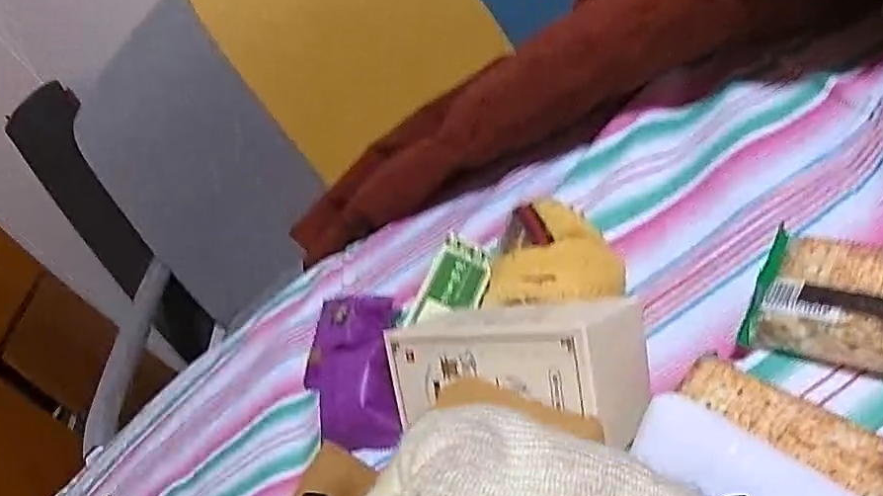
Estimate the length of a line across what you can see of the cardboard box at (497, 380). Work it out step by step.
Actual size: about 10.3 cm
Opposite edges: (394, 387), (648, 370)
Size in the image = sqrt((648 - 394)^2 + (387 - 370)^2) = 255 px
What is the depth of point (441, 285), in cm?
31.2
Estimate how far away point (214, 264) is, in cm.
102.0
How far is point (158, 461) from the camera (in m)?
0.467
